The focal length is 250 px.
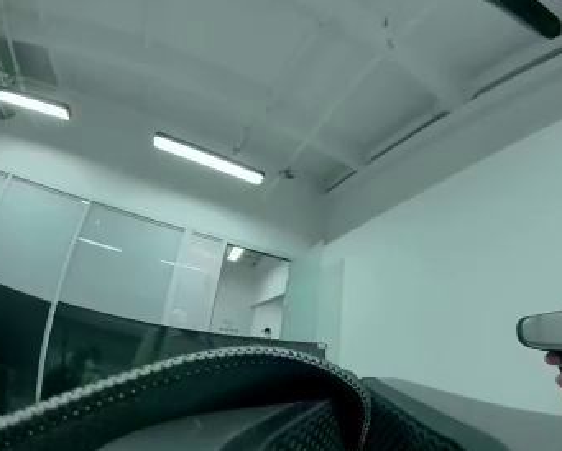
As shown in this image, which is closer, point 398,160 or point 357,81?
point 357,81

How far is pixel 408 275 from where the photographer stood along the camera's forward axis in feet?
5.57

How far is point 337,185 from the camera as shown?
3716mm

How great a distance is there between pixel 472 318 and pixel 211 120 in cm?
338.1

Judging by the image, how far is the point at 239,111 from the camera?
8.706 ft

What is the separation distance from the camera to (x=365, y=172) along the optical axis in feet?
10.24

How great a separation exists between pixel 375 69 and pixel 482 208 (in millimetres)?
1668

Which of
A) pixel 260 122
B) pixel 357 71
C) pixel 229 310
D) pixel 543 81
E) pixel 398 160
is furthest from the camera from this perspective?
pixel 229 310

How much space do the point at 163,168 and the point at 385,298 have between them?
115.59 inches

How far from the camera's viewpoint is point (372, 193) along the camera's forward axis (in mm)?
2878

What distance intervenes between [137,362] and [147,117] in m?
3.57

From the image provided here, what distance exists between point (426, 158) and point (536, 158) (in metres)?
1.23

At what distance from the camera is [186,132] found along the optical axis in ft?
10.78

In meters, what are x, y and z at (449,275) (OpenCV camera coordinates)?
(1.092, 0.318, 1.347)

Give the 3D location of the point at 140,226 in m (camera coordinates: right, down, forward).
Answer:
(-1.581, -0.016, 2.772)

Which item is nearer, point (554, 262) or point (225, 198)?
point (554, 262)

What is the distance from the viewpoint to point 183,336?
0.49m

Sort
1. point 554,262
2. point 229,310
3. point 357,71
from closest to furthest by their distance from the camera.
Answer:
point 554,262
point 357,71
point 229,310

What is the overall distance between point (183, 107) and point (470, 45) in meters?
3.10

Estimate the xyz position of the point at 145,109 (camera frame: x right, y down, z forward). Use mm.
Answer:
(-1774, -1475, 3066)

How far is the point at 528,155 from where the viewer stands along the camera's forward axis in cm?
104.2

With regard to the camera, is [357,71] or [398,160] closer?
[357,71]

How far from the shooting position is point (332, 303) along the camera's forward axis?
242.3cm
